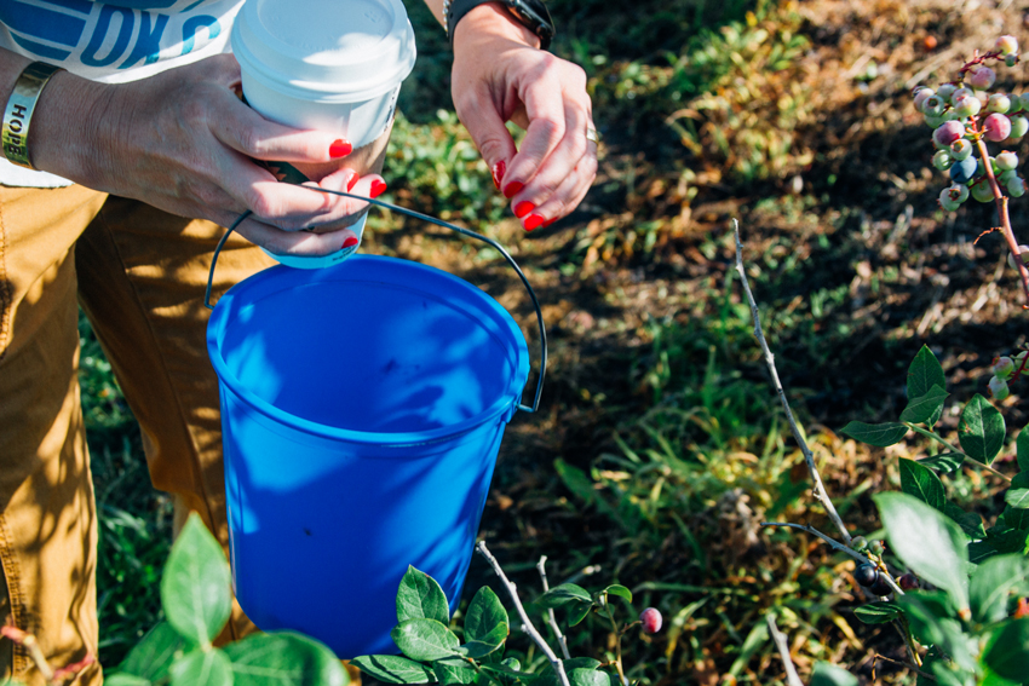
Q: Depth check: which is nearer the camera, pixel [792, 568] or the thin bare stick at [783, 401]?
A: the thin bare stick at [783, 401]
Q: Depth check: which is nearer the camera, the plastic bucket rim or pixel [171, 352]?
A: the plastic bucket rim
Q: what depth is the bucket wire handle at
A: 71.7 centimetres
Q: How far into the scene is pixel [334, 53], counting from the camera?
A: 66.1 centimetres
